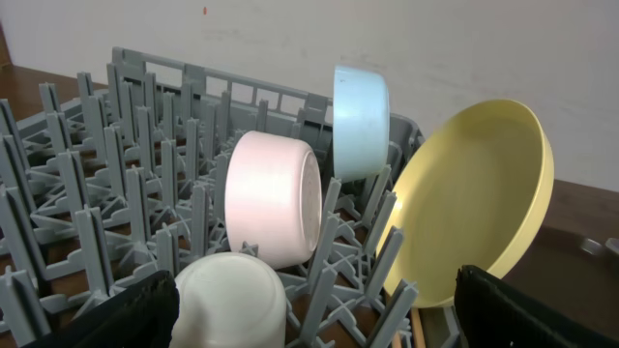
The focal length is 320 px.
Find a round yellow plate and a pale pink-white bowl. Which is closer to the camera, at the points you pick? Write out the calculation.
Round yellow plate: at (474, 188), depth: about 26.2 cm
Pale pink-white bowl: at (274, 194), depth: about 21.5 cm
Depths: 21.5 < 26.2
Answer: pale pink-white bowl
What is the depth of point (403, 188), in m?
0.343
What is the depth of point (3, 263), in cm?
25.0
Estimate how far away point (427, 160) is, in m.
0.329
